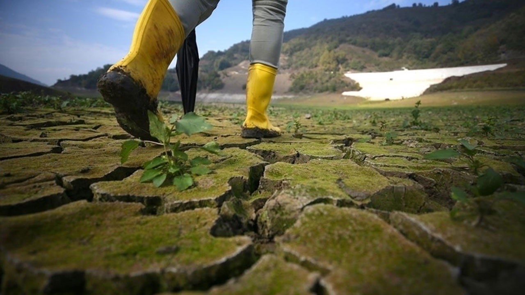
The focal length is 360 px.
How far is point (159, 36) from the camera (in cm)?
107.0
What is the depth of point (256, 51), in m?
1.379
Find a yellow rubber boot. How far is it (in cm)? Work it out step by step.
Location: (259, 102)
Opposite edges: (258, 137), (261, 63)
Span in the image = sqrt((261 - 258)**2 + (137 - 63)**2) = 74 px
Physical span ~ 28.7 cm
Distance from the camera = focal length * physical span / span in the image = 360 * 28.7 / 74 = 139.6 cm
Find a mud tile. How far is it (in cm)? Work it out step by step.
Location: (201, 195)
Opposite edges: (97, 200), (261, 173)
Span in the image = sqrt((261 - 97)**2 + (200 - 173)**2) = 166 px
Physical span ~ 36.2 cm
Distance from the camera = focal length * physical span / span in the image = 360 * 36.2 / 166 = 78.5 cm
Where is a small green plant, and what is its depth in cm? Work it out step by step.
Location: (172, 151)
Opposite edges: (122, 162), (210, 127)
Span in the image = sqrt((210 - 122)**2 + (162 - 127)**2) = 95 px
Physical span ~ 22.2 cm
Distance from the camera = focal length * physical span / span in the image = 360 * 22.2 / 95 = 84.1 cm
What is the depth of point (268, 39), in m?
1.371
